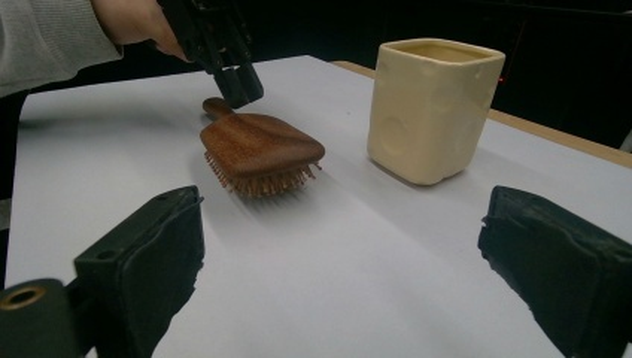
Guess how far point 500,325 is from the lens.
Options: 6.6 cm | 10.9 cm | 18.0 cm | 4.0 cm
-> 18.0 cm
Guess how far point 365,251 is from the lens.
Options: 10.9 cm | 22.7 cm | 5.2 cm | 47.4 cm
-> 22.7 cm
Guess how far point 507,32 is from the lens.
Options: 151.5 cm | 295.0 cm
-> 151.5 cm
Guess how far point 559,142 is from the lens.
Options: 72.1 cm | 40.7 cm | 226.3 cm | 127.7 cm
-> 40.7 cm
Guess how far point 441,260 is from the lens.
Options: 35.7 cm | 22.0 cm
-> 22.0 cm
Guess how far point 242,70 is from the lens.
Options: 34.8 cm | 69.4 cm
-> 34.8 cm
